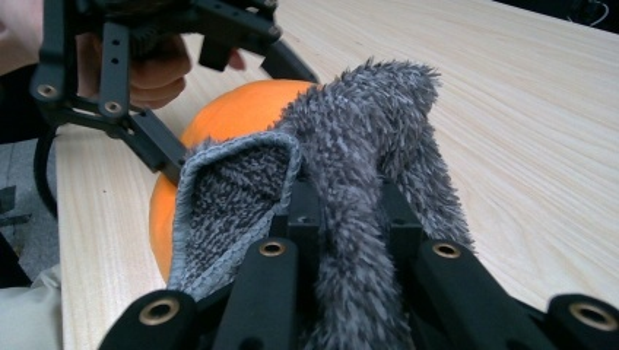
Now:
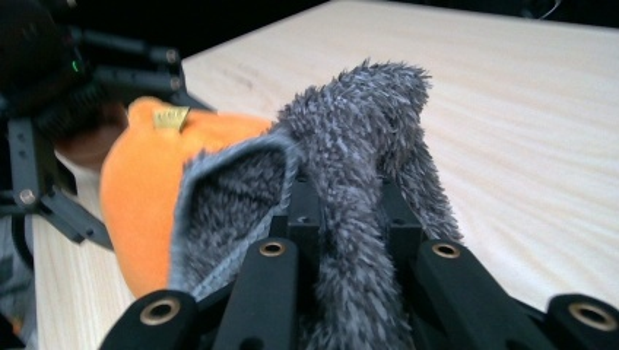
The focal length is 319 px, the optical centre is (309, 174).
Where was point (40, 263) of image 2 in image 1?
[64, 208]
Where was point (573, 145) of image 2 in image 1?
out of view
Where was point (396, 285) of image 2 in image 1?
on the gripper
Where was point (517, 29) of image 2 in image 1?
[581, 35]
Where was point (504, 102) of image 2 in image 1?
[562, 113]
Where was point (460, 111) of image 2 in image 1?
[514, 115]
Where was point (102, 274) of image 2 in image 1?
[129, 229]
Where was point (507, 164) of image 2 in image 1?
[562, 179]
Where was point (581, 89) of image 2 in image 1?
out of view
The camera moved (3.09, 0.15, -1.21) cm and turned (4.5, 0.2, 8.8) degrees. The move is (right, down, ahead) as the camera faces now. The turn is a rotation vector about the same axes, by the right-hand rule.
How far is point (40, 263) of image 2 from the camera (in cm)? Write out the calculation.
Same point in image 1: (64, 208)
Lens distortion: small
Corrected for the turn = (64, 208) rotated by (-4.5, -0.2, -8.8) degrees = (68, 272)
Shift in x = 68 − 40 = 28 px
Pixels from centre = 68 − 309 = -241 px
Depth = (focal length × move right − pixels from centre × move ahead) / shift = (319 × 3.09 − (-241) × (-1.21)) / 28 = (985.71 − 291.61) / 28 = 694.1 / 28 = 24.8 cm
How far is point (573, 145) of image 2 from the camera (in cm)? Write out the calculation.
Same point in image 1: out of view, so can't triangulate
Depth by eye ≈ 24.0 cm
